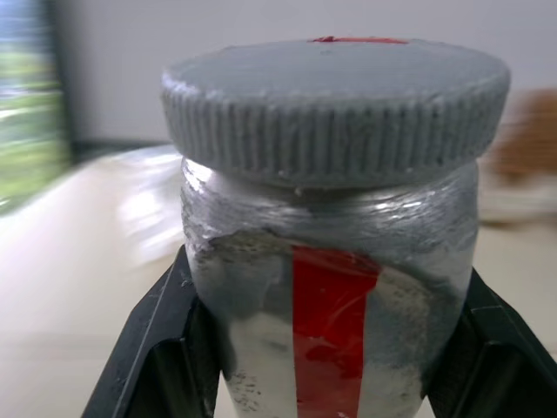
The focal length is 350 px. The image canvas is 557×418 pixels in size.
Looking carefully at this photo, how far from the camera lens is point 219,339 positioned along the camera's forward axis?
0.216ft

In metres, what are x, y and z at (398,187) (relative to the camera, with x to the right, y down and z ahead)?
(0.018, -0.003, 0.053)

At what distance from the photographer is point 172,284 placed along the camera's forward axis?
0.07m

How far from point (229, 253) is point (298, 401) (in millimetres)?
34

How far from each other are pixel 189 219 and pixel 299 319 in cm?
2.5

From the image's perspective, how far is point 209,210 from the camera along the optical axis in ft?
0.18

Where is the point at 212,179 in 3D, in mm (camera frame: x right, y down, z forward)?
(-11, -5, 55)

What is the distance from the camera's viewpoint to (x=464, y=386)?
60 mm

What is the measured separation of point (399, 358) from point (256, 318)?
0.084ft

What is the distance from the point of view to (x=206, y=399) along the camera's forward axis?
0.07 m

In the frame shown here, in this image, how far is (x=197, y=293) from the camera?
6.4 centimetres

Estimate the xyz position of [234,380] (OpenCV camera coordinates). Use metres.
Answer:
(-0.009, 0.035, 0.069)

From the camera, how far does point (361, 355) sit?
5.7 centimetres

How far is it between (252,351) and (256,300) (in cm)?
1.2

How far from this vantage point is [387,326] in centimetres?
5.5

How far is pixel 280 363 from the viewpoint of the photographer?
0.200 feet

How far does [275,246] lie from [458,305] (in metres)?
0.03

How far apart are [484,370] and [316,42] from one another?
74mm
